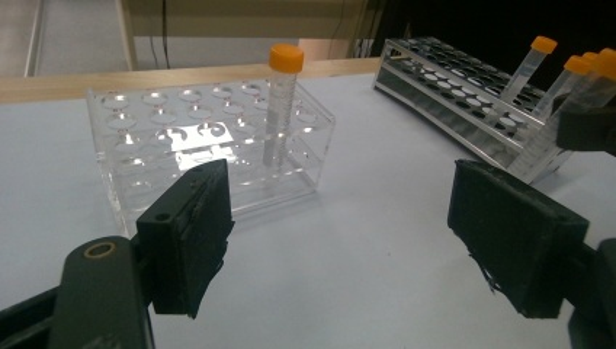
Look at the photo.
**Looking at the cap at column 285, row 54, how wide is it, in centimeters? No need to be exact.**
approx. 2 cm

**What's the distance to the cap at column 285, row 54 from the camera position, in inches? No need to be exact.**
approx. 7 in

